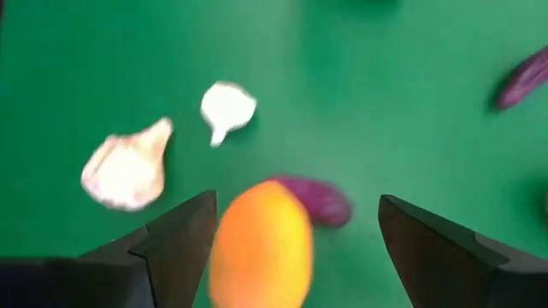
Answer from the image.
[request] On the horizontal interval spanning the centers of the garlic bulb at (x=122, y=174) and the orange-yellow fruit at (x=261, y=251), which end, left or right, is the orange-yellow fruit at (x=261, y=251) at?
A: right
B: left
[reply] A: right
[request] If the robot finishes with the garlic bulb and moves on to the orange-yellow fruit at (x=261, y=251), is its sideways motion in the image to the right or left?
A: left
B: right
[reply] B: right
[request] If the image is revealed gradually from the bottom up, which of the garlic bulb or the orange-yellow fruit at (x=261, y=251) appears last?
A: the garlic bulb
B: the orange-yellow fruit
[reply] A: the garlic bulb
